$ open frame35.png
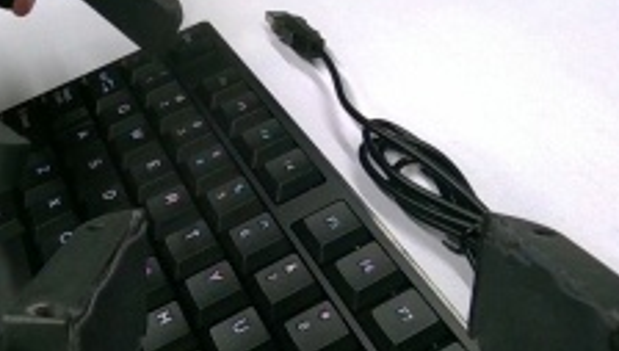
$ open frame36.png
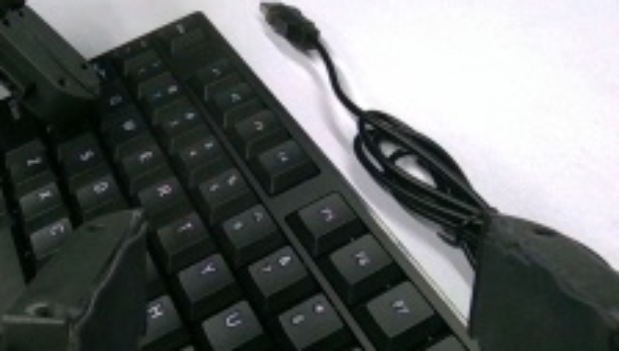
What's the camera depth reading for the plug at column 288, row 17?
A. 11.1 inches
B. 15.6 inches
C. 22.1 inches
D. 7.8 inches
A
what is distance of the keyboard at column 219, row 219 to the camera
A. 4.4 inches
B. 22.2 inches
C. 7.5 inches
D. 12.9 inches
C
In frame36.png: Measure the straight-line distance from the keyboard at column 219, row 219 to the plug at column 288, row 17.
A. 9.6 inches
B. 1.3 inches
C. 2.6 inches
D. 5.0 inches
D
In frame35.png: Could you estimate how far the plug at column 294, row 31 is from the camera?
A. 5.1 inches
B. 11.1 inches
B
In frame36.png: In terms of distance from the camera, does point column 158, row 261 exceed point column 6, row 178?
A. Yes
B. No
B
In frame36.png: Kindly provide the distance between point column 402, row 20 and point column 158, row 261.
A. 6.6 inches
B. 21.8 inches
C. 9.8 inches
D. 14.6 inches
A
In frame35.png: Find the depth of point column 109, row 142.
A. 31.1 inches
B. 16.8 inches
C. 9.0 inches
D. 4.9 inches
C
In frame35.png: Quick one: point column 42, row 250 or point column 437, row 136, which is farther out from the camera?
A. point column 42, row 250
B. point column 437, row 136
B
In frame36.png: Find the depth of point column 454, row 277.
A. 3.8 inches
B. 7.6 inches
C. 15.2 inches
B
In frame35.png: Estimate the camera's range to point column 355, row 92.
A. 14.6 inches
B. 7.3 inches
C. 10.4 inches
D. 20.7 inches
C
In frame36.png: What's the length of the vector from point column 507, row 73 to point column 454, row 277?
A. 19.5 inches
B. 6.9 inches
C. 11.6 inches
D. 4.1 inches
D
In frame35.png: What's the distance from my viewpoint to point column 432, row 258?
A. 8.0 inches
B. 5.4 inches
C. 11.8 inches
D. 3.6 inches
A
